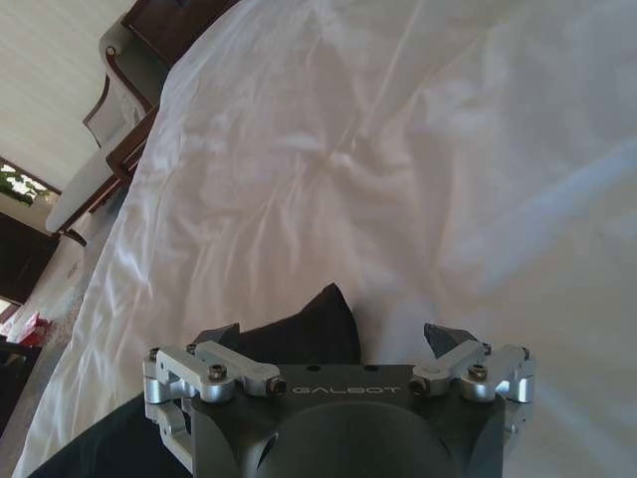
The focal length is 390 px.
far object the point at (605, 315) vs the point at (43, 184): The point at (43, 184).
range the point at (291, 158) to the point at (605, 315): 39 cm.
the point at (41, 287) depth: 401 cm.
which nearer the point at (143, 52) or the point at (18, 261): The point at (143, 52).
